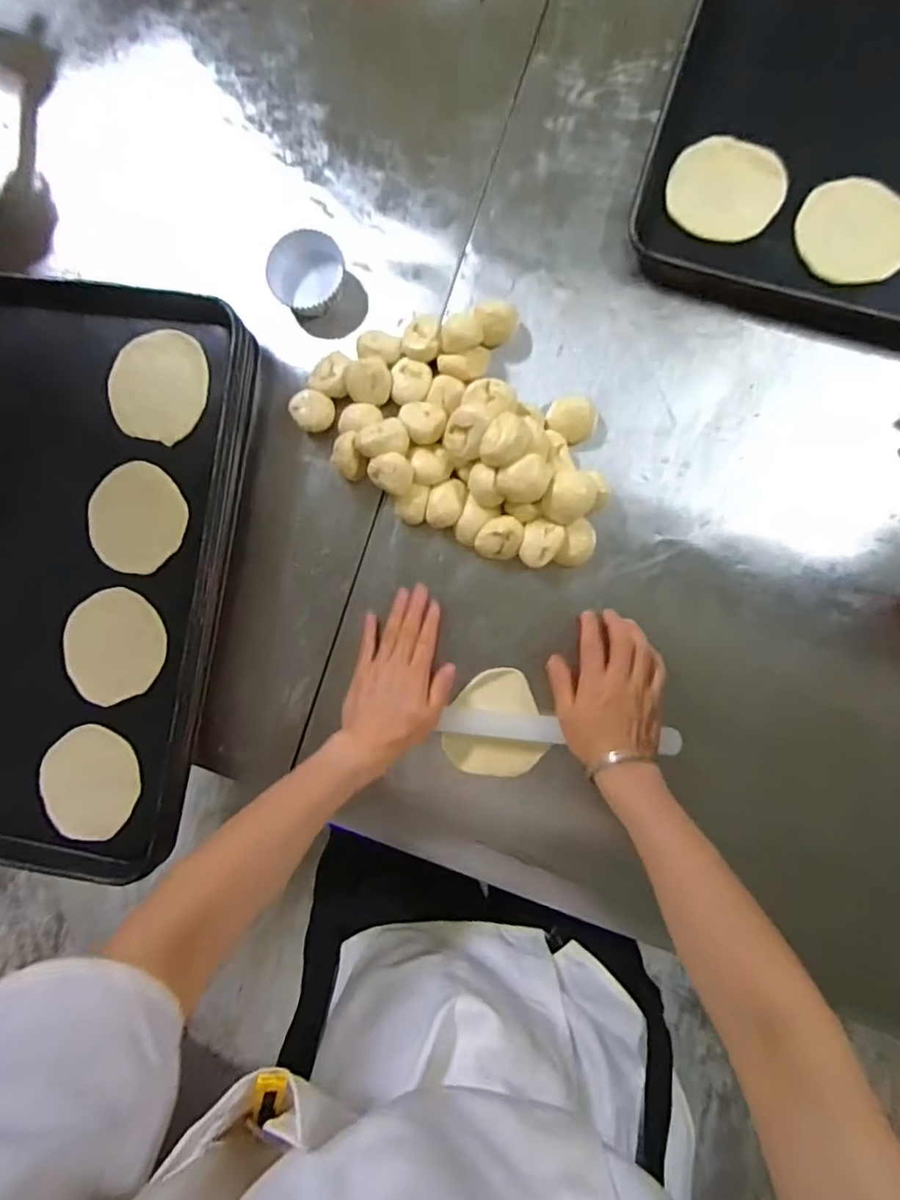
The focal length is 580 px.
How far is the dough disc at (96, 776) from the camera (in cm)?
59.8
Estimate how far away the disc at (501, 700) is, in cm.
61.5
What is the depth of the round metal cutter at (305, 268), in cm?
65.4
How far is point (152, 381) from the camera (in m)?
0.621
